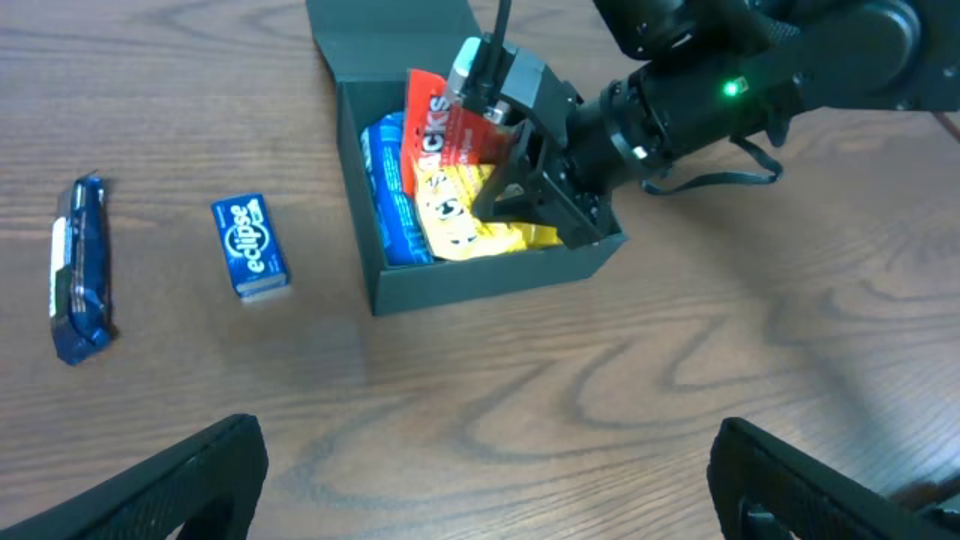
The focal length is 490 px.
Give the horizontal offset in the image from the fingertips to the blue Eclipse gum pack near column 248, row 239.
[A] right 18 centimeters [B] left 18 centimeters
Answer:
[B]
Lateral shift needed to align the end effector with the blue packet near column 78, row 242?
[A] right 29 centimeters [B] left 29 centimeters
Answer:
[B]
Looking down the gripper's axis, how far ahead of the tips is the blue packet near column 78, row 242?
[A] 24 centimeters [B] 40 centimeters
Answer:
[A]
How far should the end effector advance along its axis to be level with the blue Eclipse gum pack near column 248, row 239?
[A] 6 centimeters [B] 3 centimeters [C] 13 centimeters [D] 27 centimeters
Answer:
[D]
